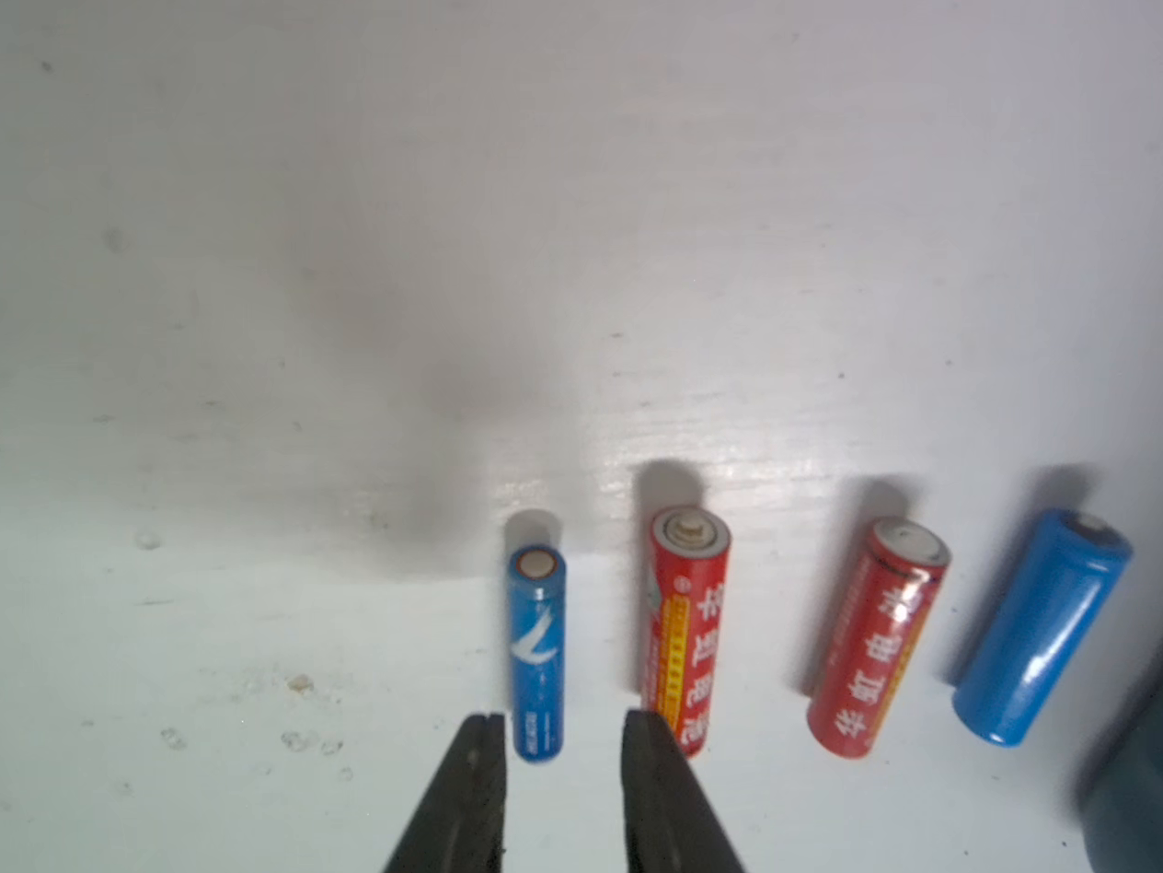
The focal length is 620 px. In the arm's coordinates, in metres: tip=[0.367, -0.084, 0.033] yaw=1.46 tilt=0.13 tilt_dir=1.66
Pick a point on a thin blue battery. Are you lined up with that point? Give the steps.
Thin blue battery: pixel (535, 654)
Going straight down, the gripper lands at: (562, 661)
Gap right in the image ≈ -0.004 m
Gap up in the image ≈ 0.003 m
Image right, in the arm's axes = (cos(yaw), sin(yaw)) = (cos(1.46), sin(1.46)) = (0.111, 0.994)
Image up, in the arm's axes = (-sin(yaw), cos(yaw)) = (-0.994, 0.111)
Move = gap right × image right + gap up × image up = -0.004 × (0.111, 0.994) + 0.003 × (-0.994, 0.111) = (-0.003, -0.004) m
New position = tip + move = (0.367, -0.084) + (-0.003, -0.004) = (0.364, -0.088) m
Distance to move = √((-0.003)² + (-0.004)²) = 0.005 m
Lined up (within 0.02 m)? 0.005 < 0.02, so yes
